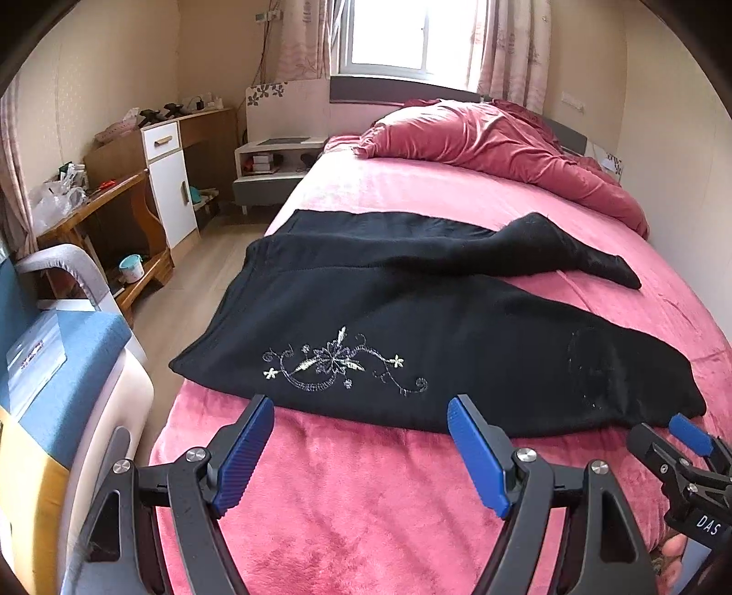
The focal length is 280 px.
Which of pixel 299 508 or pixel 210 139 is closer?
pixel 299 508

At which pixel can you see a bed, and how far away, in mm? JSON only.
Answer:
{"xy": [366, 503], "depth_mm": 182}

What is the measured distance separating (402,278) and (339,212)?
0.25m

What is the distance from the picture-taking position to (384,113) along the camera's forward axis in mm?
1370

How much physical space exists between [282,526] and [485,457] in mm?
174

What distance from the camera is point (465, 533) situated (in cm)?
15.9

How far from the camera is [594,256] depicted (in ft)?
1.47

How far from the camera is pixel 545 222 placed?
16.35 inches

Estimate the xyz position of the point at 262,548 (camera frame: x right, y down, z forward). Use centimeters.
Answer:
(-7.2, 17.2, 14.7)

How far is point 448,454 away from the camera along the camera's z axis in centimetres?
21.2

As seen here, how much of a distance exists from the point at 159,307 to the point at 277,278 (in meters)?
1.00

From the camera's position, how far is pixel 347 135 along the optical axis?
4.884ft

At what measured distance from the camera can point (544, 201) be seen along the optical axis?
2.571 feet

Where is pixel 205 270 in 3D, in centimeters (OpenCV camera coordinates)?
(-75.7, -23.2, 121.0)

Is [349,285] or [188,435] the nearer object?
[188,435]

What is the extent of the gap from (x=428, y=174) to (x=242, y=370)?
824 millimetres

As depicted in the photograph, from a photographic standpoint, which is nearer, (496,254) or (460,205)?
(496,254)

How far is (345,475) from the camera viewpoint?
0.656 feet
